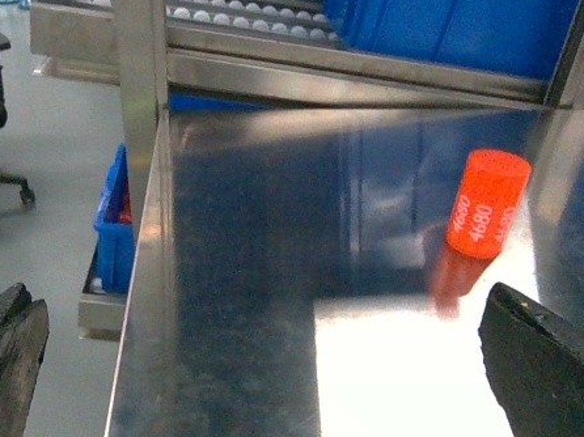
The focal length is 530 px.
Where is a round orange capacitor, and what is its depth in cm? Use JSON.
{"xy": [495, 178], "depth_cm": 41.6}
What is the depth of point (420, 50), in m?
0.81
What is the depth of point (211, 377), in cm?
33.5
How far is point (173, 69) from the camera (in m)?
0.73
